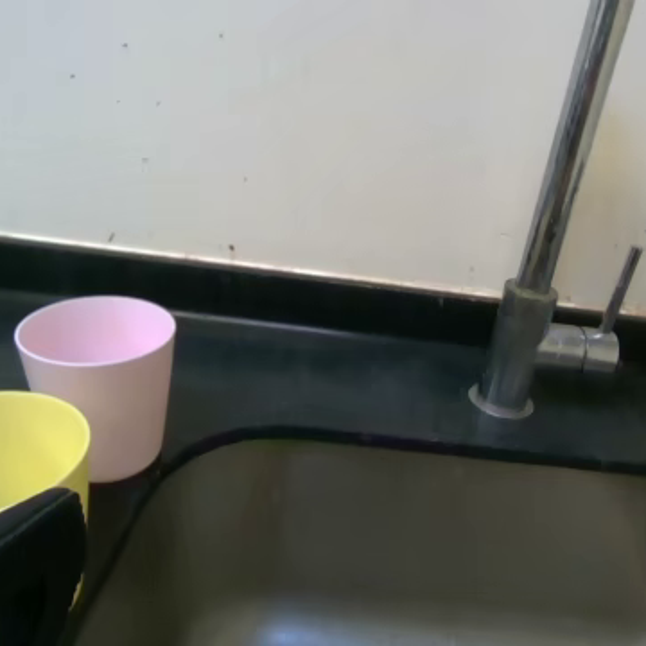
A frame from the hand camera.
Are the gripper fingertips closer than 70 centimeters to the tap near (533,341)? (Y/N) Y
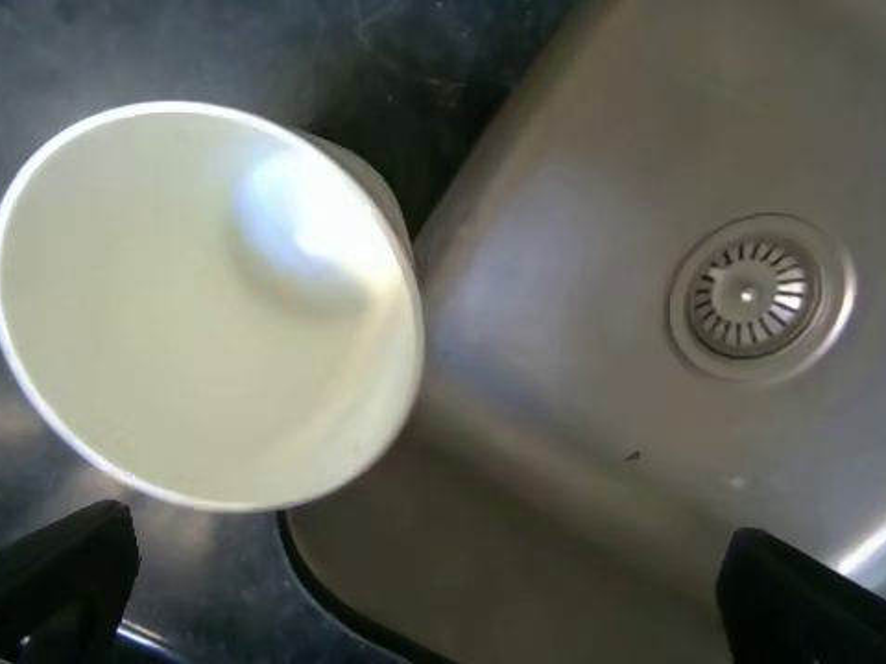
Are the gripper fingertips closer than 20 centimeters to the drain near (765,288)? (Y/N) N
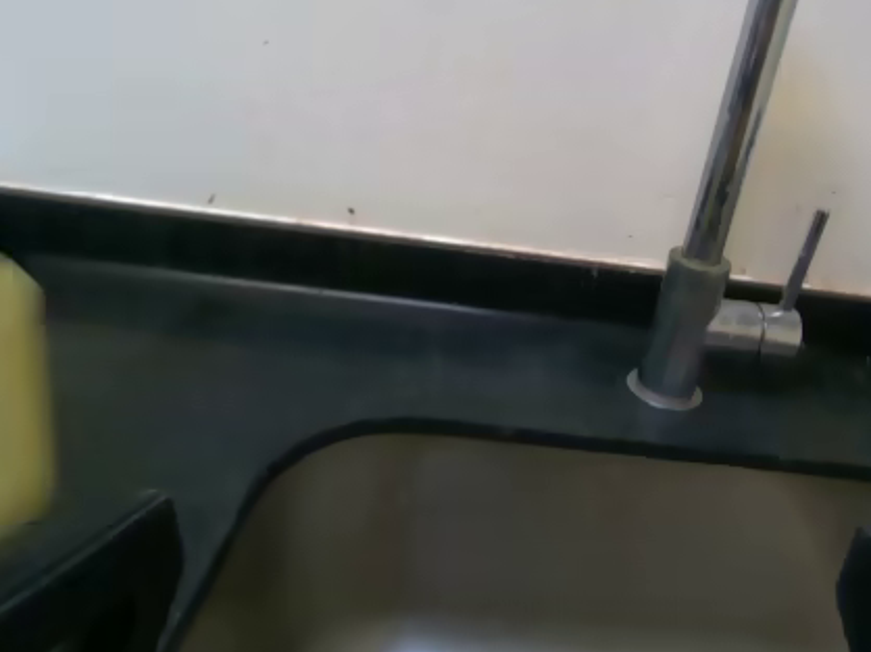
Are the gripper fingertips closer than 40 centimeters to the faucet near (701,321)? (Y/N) Y
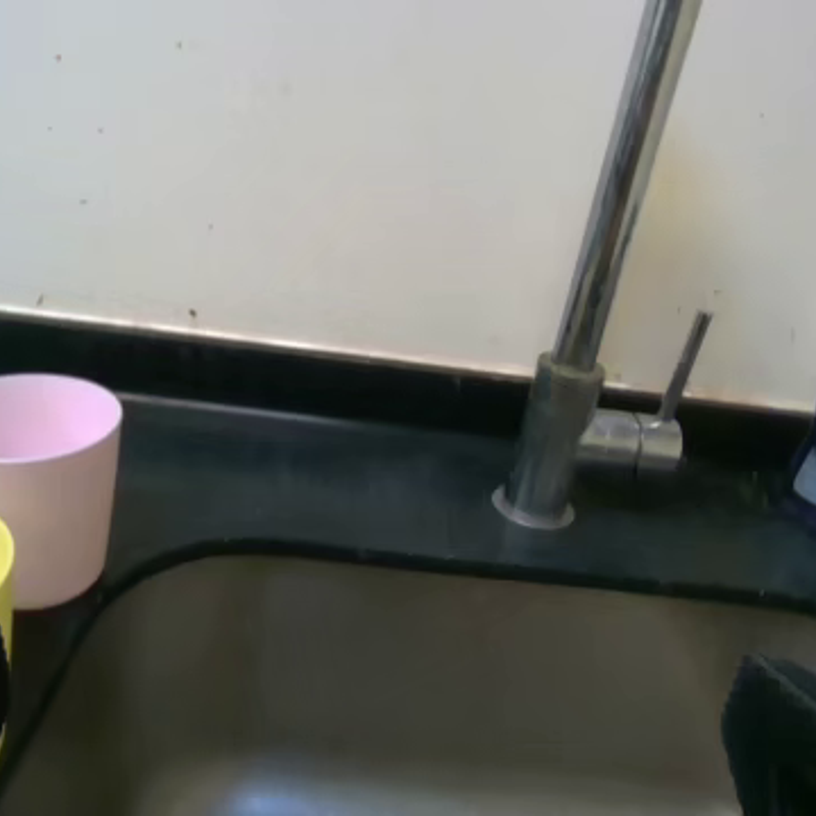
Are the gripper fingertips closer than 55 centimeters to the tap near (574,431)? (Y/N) Y
